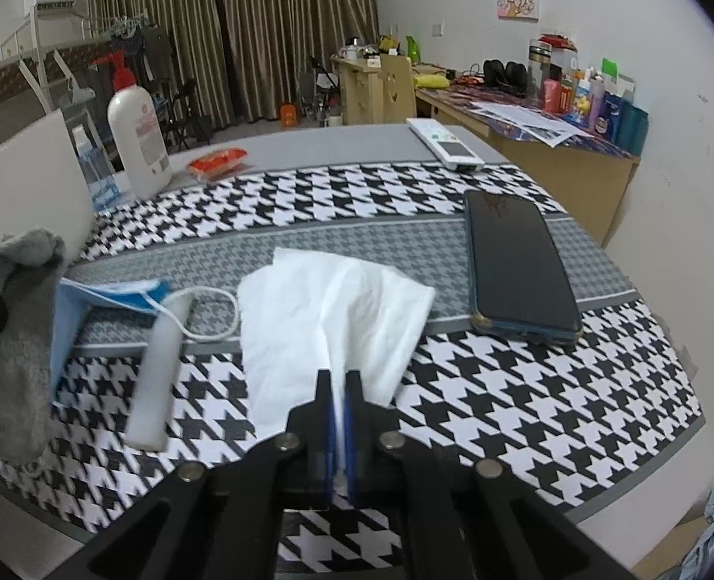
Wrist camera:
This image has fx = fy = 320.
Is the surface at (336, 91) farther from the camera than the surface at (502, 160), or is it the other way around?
The surface at (336, 91).

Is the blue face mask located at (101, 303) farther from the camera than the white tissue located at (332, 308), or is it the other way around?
The blue face mask.

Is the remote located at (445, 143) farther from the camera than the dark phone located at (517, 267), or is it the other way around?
The remote.

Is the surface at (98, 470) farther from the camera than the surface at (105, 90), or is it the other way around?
The surface at (105, 90).

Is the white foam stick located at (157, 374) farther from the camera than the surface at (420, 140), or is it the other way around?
The surface at (420, 140).

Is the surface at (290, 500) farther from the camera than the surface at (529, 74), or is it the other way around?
The surface at (529, 74).

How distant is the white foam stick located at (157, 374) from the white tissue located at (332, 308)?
105 mm.

